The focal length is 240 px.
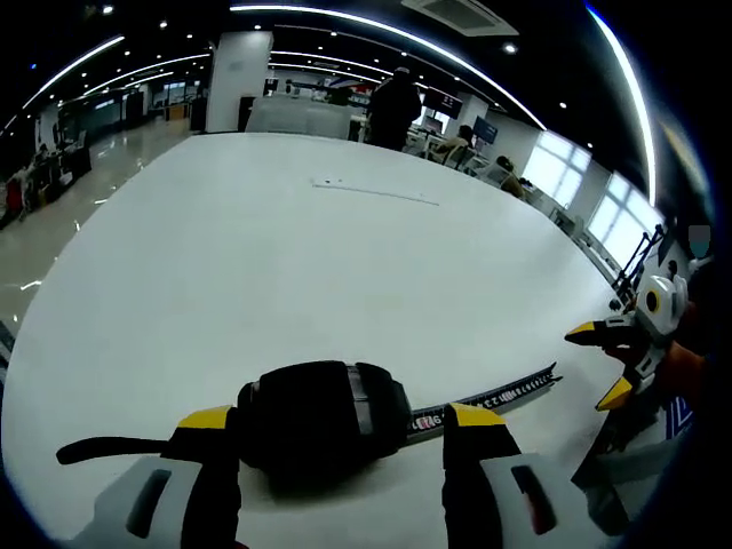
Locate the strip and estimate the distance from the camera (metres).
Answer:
[373,189], 0.486 metres

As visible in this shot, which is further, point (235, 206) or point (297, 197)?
point (297, 197)

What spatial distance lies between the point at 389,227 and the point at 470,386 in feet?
0.87

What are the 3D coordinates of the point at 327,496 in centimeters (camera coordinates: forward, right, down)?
(11.1, -1.6, 13.0)

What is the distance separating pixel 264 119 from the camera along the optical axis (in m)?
0.80

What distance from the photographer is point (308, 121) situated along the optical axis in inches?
34.16

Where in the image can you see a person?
(395, 110)

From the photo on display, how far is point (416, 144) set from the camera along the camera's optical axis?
306.4 cm

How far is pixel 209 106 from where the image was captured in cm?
322.1

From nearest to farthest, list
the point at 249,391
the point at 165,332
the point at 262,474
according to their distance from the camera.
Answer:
the point at 249,391
the point at 262,474
the point at 165,332

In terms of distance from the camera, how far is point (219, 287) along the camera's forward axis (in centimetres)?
20.7

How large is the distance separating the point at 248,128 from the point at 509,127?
6452mm

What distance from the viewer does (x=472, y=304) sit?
0.28 meters

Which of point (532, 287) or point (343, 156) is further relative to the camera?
point (343, 156)

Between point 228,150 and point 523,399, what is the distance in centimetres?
79.9

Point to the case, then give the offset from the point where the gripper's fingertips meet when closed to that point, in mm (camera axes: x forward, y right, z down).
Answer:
(327, 416), offset (-38, -12, -14)

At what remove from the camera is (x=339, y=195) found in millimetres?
418

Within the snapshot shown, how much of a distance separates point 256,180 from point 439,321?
39.5cm

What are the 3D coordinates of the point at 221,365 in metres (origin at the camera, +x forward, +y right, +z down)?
(0.157, -0.099, 0.057)

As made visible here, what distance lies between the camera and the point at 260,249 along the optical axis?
0.26 m
